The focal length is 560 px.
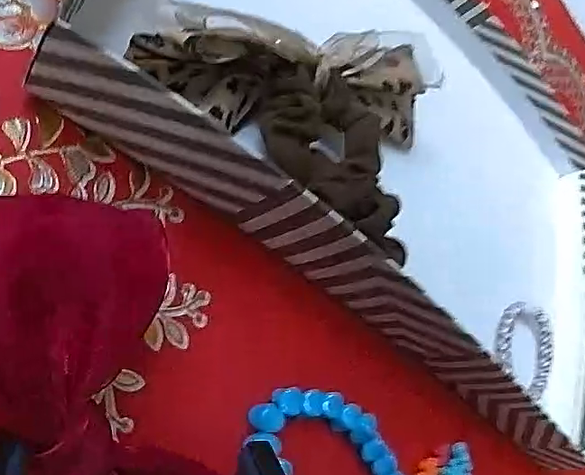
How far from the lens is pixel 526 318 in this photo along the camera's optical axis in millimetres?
301

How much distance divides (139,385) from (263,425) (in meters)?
0.042

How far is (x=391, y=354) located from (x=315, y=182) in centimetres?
7.6

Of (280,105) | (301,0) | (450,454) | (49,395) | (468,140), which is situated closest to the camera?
(49,395)

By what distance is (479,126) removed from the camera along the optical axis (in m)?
0.327

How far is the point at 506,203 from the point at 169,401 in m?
0.247

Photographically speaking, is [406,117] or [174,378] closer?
[174,378]

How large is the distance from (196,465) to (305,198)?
0.262 feet

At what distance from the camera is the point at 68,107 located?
15.0cm

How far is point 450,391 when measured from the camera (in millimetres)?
240

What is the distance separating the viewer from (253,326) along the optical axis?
0.594 feet

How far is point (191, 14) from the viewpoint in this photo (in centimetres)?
17.1

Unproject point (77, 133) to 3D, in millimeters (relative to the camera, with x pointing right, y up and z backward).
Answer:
(-64, 34, -161)

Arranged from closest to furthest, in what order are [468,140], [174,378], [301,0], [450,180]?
[174,378] < [301,0] < [450,180] < [468,140]

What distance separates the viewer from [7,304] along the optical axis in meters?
0.111

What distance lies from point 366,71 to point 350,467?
0.494 ft

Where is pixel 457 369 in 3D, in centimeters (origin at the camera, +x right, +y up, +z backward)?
(6.9, -5.0, -21.7)

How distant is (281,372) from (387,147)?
12.2 centimetres

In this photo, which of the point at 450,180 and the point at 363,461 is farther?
the point at 450,180

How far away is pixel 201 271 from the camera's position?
0.174 meters

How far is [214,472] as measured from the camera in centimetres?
14.4

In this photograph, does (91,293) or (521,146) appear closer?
(91,293)

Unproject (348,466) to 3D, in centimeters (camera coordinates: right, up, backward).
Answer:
(2.4, -8.1, -19.1)
